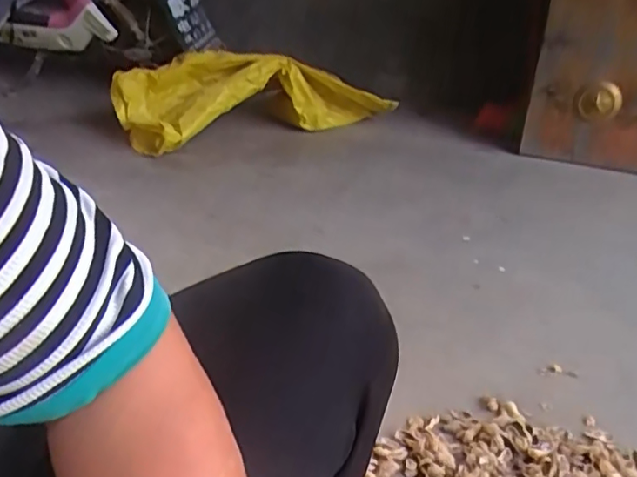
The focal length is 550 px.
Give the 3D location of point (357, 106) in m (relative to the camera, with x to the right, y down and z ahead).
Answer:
(0.125, -0.424, 1.770)

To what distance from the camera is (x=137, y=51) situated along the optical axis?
201.9cm

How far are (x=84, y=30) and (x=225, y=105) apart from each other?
0.814 metres

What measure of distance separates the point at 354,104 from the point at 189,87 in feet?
1.711

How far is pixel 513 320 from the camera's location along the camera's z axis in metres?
0.942

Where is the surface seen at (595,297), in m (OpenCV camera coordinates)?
(0.520, 0.110, 1.032)

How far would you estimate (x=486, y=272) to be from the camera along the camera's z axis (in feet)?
3.489

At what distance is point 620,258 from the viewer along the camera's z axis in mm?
1122

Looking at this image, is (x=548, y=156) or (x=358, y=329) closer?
(x=358, y=329)

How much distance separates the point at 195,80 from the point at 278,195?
1.588 feet

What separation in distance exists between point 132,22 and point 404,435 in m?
1.808

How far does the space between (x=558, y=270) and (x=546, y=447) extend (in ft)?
1.423

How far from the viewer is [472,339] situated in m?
0.932

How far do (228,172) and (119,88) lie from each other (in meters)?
0.422

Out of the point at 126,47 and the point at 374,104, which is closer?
the point at 374,104

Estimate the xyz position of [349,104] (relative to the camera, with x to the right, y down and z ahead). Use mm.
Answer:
(100, -435, 1782)

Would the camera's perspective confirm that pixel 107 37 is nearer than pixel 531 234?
No

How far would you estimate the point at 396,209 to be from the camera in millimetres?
1347

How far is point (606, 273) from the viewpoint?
1090 millimetres

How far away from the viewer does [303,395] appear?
334 mm

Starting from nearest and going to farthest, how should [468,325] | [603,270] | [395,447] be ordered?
[395,447] → [468,325] → [603,270]

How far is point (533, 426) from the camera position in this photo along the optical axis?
741mm

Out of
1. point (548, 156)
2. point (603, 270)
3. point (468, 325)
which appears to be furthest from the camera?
point (548, 156)
